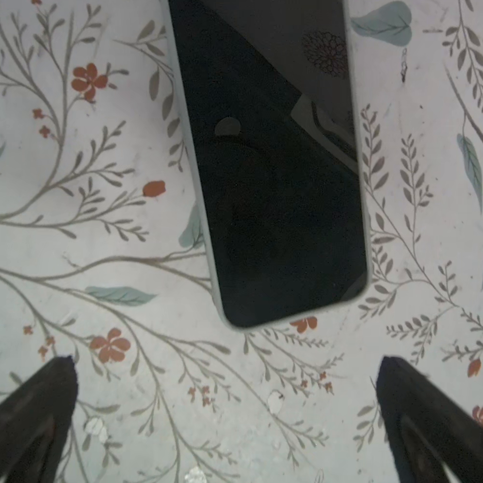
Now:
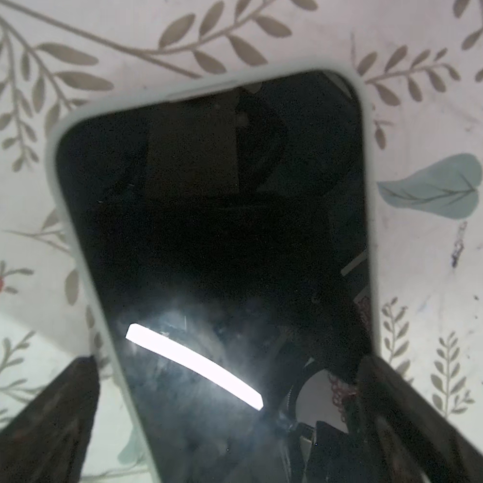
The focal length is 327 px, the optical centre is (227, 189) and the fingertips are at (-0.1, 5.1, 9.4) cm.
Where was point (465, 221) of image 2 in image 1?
[405, 48]
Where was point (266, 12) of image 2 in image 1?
out of view
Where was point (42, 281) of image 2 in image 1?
[134, 80]
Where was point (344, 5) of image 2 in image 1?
out of view
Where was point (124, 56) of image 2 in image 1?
out of view
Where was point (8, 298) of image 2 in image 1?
[110, 92]
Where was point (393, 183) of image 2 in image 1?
[358, 19]
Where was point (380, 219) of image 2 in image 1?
[353, 44]
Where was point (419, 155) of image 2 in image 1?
[371, 1]
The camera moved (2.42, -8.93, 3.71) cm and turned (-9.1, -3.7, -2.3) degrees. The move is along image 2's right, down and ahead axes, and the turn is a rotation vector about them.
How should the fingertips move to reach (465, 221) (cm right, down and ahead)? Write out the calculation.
Match in image 1: (405, 48)
Lens distortion: small
Without the rotation = (405, 48) rotated by (9.1, 3.7, 2.3) degrees = (458, -17)
Disparity in y = -17 - 221 = -238 px
Pixels from centre = -17 - 189 = -206 px
Depth = (focal length × move down - pixels from centre × move ahead) / disparity = (327 × (-8.93) - (-206) × 3.71) / (-238) = (-2920.11 - (-764.26)) / (-238) = -2155.85 / (-238) = 9.1 cm
Right of the camera = (x - centre x) × depth / focal length = (465 - 227) × 9.1 / 327 = 6.6 cm
Down from the camera = (y - centre y) × depth / focal length = (221 - 189) × 9.1 / 327 = 0.9 cm
From the fingertips = (right, down, depth) - fingertips = (6.6, 0.9, 9.1) - (-0.1, 5.1, 9.4) = (6.7, -4.2, -0.3) cm
Between the fingers? no
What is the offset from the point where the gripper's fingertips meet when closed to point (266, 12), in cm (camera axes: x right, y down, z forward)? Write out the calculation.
Match in image 1: out of view, so can't triangulate
Estimated depth ≈ 7.7 cm
Right of the camera ≈ 0.9 cm
Down from the camera ≈ -3.9 cm
From the fingertips = (right, down, depth) - fingertips = (0.9, -3.9, 7.7) - (-0.1, 5.1, 9.4) = (1.0, -9.0, -1.7) cm
Between the fingers? no
